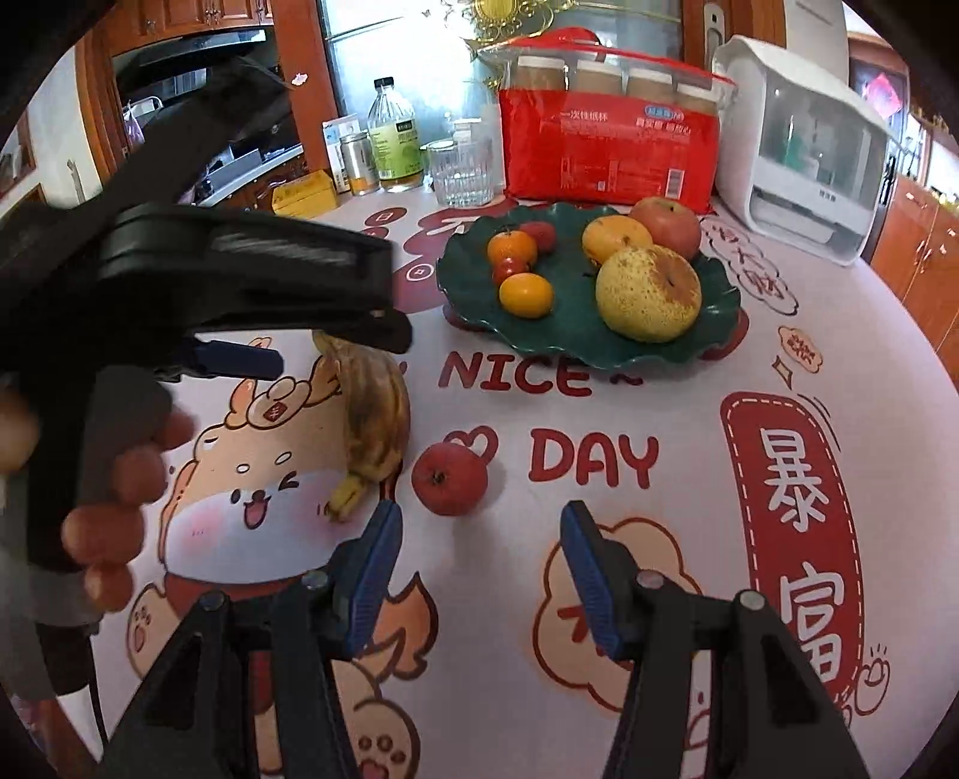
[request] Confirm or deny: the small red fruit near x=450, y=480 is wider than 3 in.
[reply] No.
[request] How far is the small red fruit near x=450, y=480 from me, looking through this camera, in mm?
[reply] 153 mm.
